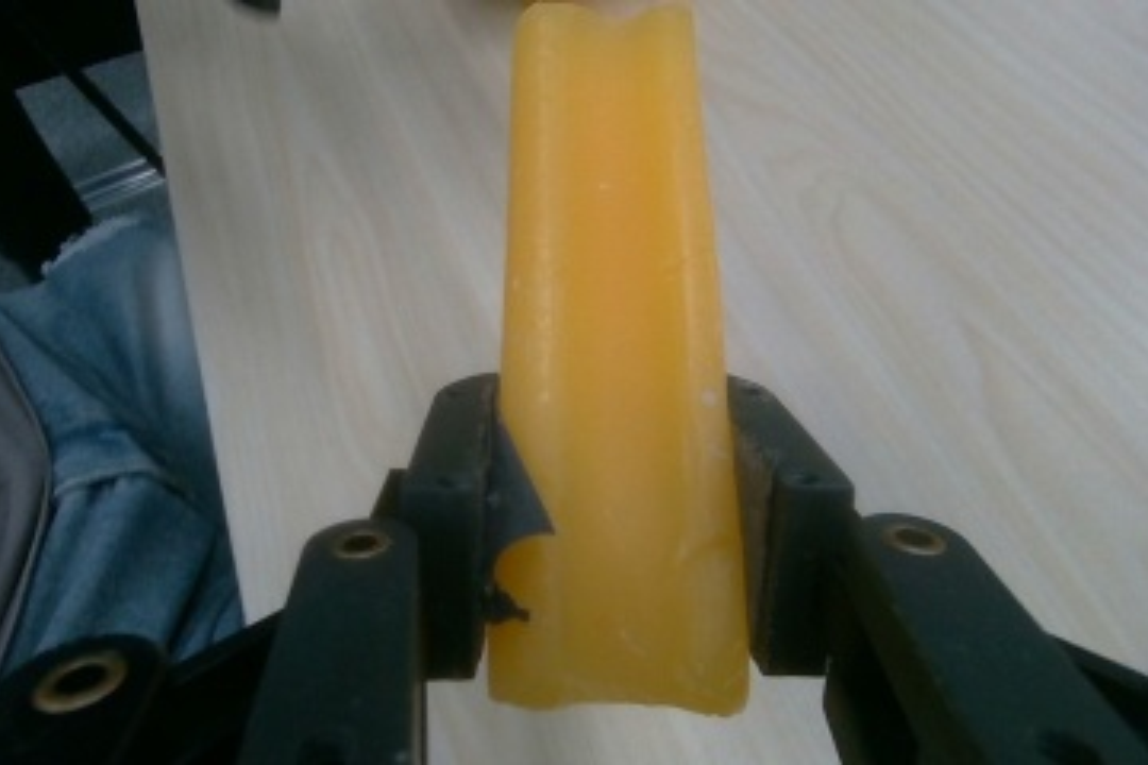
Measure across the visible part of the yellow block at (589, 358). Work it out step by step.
Actual span: about 2.8 cm
Endpoints: (502, 358), (722, 358)
Span in pixels = 722 - 502 = 220 px
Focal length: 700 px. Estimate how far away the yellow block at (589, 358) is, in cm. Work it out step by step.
Distance from the camera = focal length * actual span / span in pixels = 700 * 2.8 / 220 = 8.9 cm
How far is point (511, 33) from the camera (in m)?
0.337
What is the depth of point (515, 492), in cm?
8.2
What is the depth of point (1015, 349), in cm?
23.3
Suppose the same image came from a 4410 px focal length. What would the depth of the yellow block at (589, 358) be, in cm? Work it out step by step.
Distance from the camera = focal length * actual span / span in pixels = 4410 * 2.8 / 220 = 56.1 cm
